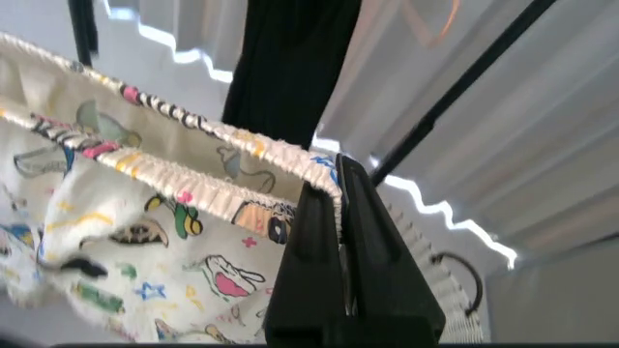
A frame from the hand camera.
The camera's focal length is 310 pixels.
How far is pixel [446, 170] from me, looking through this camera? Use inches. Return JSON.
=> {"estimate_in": 40.3}
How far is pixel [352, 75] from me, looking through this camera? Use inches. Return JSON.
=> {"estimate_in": 39.3}
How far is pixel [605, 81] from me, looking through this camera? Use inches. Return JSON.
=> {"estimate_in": 28.6}
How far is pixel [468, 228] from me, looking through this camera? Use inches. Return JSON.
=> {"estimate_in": 44.4}
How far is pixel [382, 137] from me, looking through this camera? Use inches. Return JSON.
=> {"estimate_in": 42.8}
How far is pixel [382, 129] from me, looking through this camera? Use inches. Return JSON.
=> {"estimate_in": 42.0}
